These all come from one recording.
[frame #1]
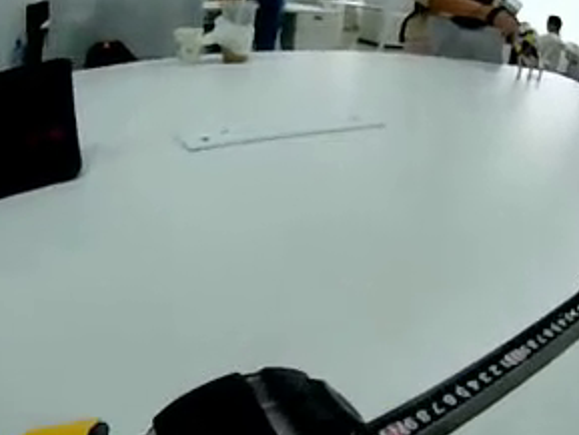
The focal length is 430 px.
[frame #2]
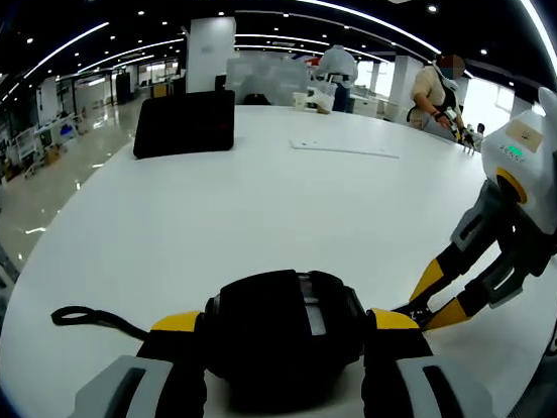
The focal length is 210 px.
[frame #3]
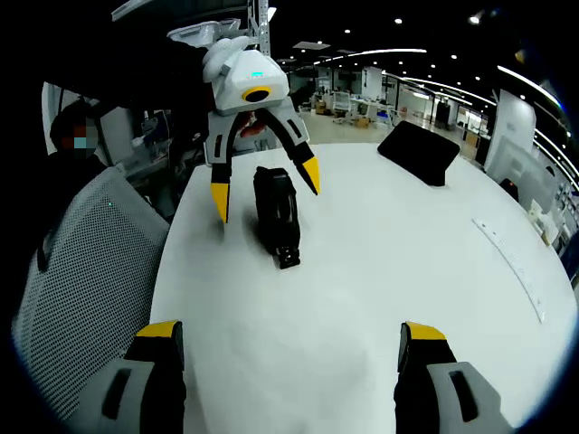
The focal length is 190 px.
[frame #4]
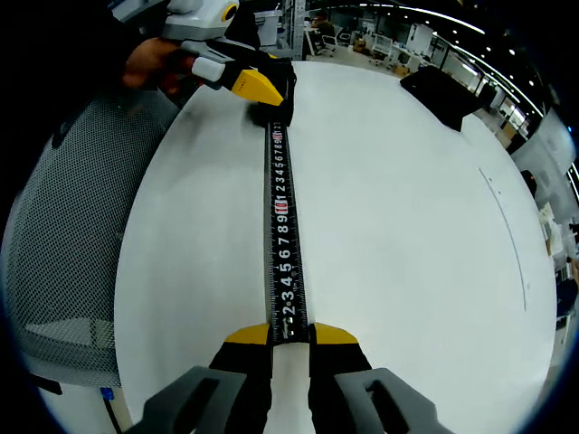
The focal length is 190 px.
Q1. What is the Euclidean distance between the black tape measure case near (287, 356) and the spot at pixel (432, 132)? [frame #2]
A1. 161.3 centimeters

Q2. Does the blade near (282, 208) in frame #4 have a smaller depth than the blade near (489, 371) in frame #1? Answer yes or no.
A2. Yes

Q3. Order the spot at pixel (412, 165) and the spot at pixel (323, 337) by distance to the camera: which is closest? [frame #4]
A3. The spot at pixel (323, 337)

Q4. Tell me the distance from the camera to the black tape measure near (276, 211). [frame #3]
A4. 20.9 centimeters

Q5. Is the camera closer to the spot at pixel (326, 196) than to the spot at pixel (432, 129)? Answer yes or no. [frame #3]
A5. Yes

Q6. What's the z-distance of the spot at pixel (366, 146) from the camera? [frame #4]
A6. 20.5 centimeters

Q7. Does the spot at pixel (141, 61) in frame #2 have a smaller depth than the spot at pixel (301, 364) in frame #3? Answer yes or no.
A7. No

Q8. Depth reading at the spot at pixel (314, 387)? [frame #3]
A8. 12.2 centimeters

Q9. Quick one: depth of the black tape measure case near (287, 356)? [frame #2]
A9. 7.0 centimeters

